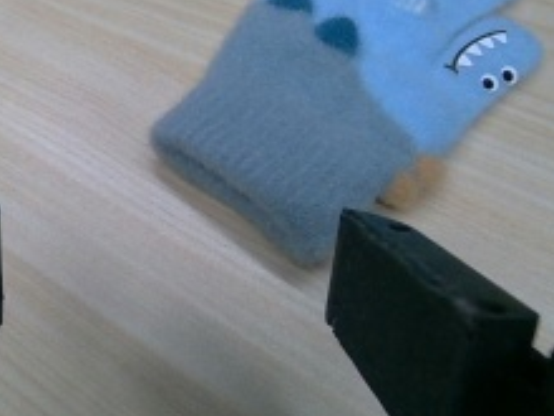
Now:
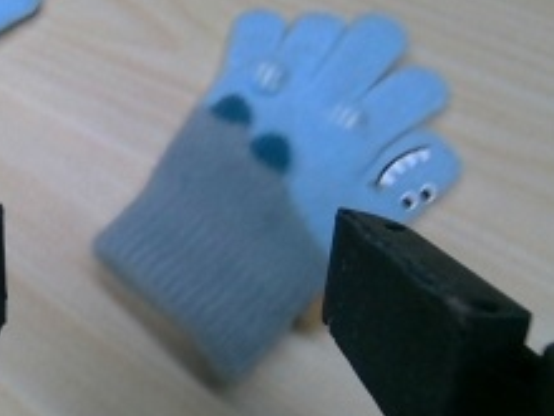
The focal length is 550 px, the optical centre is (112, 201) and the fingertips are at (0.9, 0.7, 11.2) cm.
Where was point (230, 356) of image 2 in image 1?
[311, 231]
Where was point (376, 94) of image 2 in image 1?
out of view
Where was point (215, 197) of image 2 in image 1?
[281, 80]
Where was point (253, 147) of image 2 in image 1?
[316, 34]
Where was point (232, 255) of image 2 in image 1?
[305, 133]
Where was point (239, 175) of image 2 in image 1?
[304, 60]
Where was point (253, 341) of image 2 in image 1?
[335, 215]
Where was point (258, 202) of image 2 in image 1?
[327, 85]
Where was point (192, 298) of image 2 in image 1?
[265, 172]
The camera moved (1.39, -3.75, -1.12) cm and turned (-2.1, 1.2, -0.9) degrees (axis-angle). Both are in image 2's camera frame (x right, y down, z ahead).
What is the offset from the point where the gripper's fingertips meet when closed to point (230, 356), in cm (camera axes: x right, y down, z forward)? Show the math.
Same point in image 1: (311, 231)
Lens distortion: small
Corrected for the turn = (311, 231) rotated by (2.1, -1.2, 0.9) degrees = (297, 214)
Disparity in y = 214 - 356 = -142 px
Pixels from centre = 214 - 201 = 13 px
Depth = (focal length · move down - pixels from centre · move ahead) / disparity = (550 · (-3.75) - 13 · (-1.12)) / (-142) = (-2062.5 - (-14.56)) / (-142) = -2047.94 / (-142) = 14.4 cm
Right of the camera = (x - centre x) · depth / focal length = (230 - 112) · 14.4 / 550 = 3.1 cm
Down from the camera = (y - centre y) · depth / focal length = (356 - 201) · 14.4 / 550 = 4.1 cm
From the fingertips = (right, down, depth) - fingertips = (3.1, 4.1, 14.4) - (0.9, 0.7, 11.2) = (2.2, 3.4, 3.2) cm
Between the fingers? no
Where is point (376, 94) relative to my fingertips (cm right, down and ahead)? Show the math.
Same point in image 1: out of view, so can't triangulate
Estimated depth ≈ 18.1 cm
Right of the camera = (x - centre x) · depth / focal length = (376 - 112) · 18.1 / 550 = 8.7 cm
Down from the camera = (y - centre y) · depth / focal length = (94 - 201) · 18.1 / 550 = -3.5 cm
From the fingertips = (right, down, depth) - fingertips = (8.7, -3.5, 18.1) - (0.9, 0.7, 11.2) = (7.8, -4.2, 6.9) cm
Between the fingers? no
